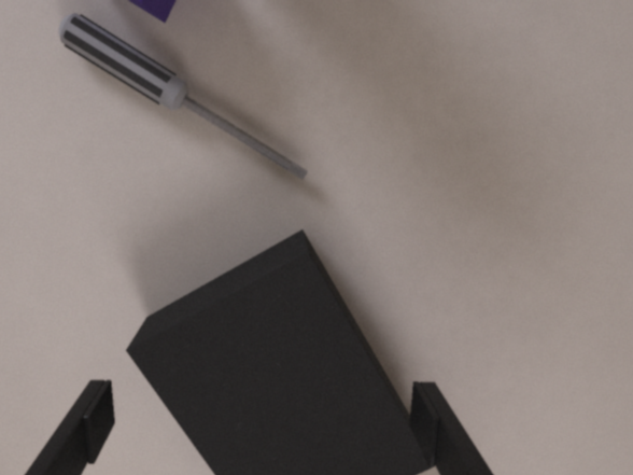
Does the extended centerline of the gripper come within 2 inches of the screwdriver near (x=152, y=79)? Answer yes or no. No
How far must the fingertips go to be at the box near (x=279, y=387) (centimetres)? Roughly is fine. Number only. 10
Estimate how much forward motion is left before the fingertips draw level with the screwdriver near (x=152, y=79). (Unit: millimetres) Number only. 115
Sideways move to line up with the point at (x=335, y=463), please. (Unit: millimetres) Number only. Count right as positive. +39
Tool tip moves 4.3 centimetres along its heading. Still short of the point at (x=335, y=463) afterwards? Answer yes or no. Yes
